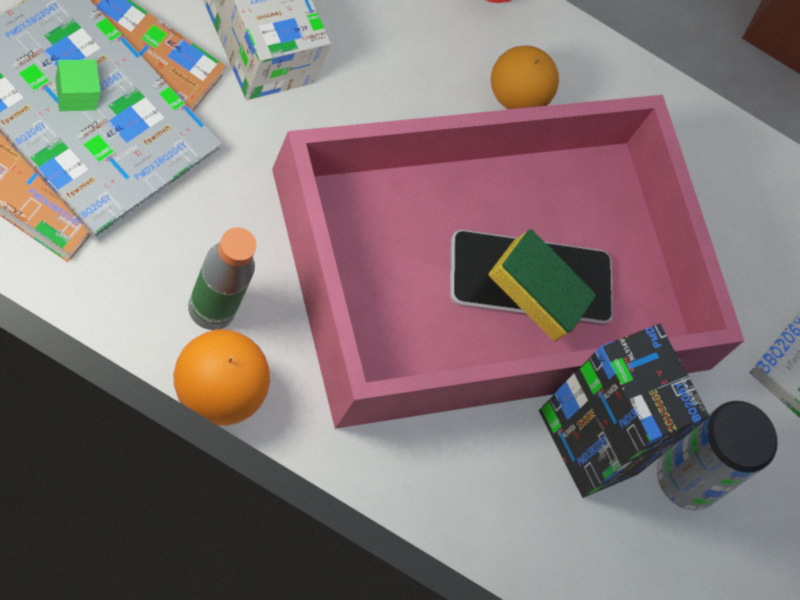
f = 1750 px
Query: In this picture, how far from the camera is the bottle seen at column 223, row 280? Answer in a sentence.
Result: The estimated depth of the bottle seen at column 223, row 280 from the camera is 147 cm.
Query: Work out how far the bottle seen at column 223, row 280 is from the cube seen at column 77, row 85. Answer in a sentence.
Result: The estimated distance from the cube seen at column 77, row 85 to the bottle seen at column 223, row 280 is 24 cm.
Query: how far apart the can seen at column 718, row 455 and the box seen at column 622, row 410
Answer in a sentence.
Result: From the can seen at column 718, row 455 to the box seen at column 622, row 410 it is 10 cm.
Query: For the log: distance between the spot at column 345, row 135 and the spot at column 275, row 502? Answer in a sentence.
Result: The distance of the spot at column 345, row 135 from the spot at column 275, row 502 is about 53 cm.
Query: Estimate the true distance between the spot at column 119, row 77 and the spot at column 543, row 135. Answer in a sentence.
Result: The actual distance between the spot at column 119, row 77 and the spot at column 543, row 135 is close to 41 cm.
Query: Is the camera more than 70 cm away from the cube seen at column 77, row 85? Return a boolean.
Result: true
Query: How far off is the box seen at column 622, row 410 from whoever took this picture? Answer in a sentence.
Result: Measured from the camera, the box seen at column 622, row 410 is 147 cm away.
